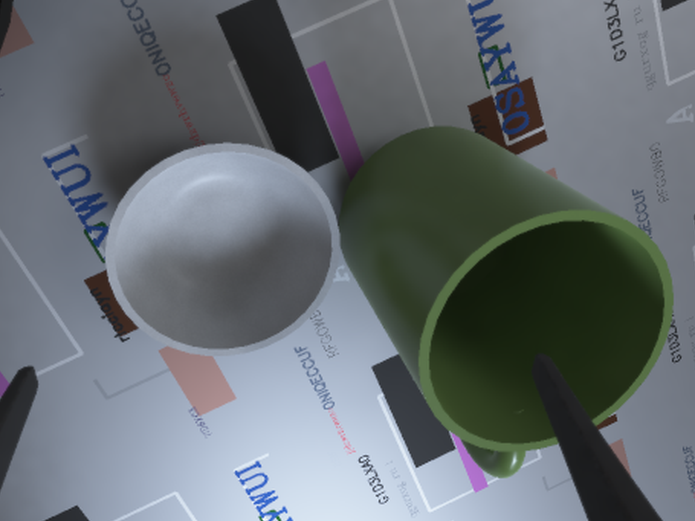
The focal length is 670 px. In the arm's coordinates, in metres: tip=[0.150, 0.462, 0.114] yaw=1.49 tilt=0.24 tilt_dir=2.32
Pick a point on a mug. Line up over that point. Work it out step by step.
Mug: at (510, 295)
Spot straight below the gripper: (235, 190)
Offset right in the picture ~ 0.106 m
Offset up in the picture ~ -0.044 m
Picture right, in the arm's axes = (cos(yaw), sin(yaw)) = (cos(1.49), sin(1.49)) = (0.081, 0.997)
Picture up, in the arm's axes = (-sin(yaw), cos(yaw)) = (-0.997, 0.081)
Move = offset right * picture right + offset up * picture up = 0.106 * (0.081, 0.997) + (-0.044) * (-0.997, 0.081) = (0.052, 0.102) m
Goal = tip + move = (0.150, 0.462) + (0.052, 0.102) = (0.202, 0.564) m
Length of the move = sqrt(0.052**2 + 0.102**2) = 0.114 m
Lined up to begin with (within 0.02 m)? 0.114 >= 0.02, so no
